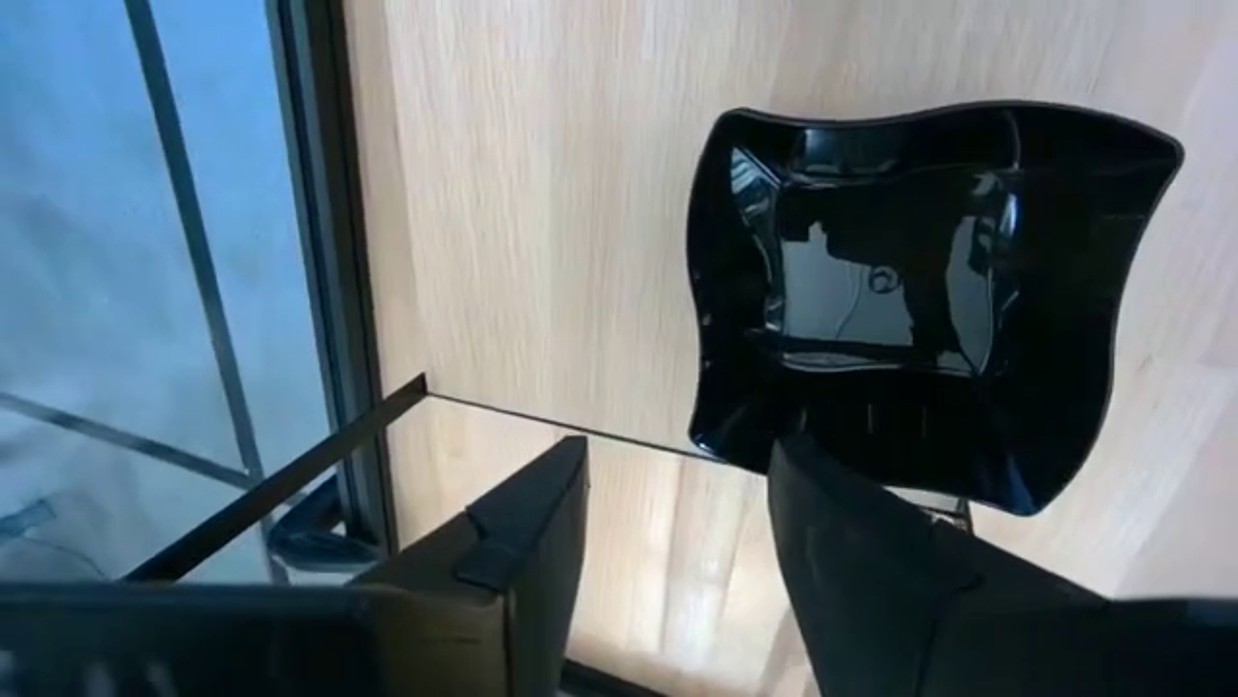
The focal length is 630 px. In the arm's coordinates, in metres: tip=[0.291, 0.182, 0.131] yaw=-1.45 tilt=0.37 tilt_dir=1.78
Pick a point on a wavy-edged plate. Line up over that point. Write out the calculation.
Wavy-edged plate: at (927, 291)
Where the gripper would land: (775, 302)
Gap right in the picture ≈ 0.043 m
Gap up in the picture ≈ 0.008 m
Picture right, in the arm's axes = (cos(yaw), sin(yaw)) = (cos(-1.45), sin(-1.45)) = (0.121, -0.993)
Picture up, in the arm's axes = (-sin(yaw), cos(yaw)) = (0.993, 0.121)
Move = gap right × picture right + gap up × picture up = 0.043 × (0.121, -0.993) + 0.008 × (0.993, 0.121) = (0.013, -0.042) m
Goal = tip + move = (0.291, 0.182) + (0.013, -0.042) = (0.304, 0.140) m
Length of the move = √(0.013² + (-0.042)²) = 0.044 m
Lined up before moving (within 0.02 m)? 0.044 ≥ 0.02, so no
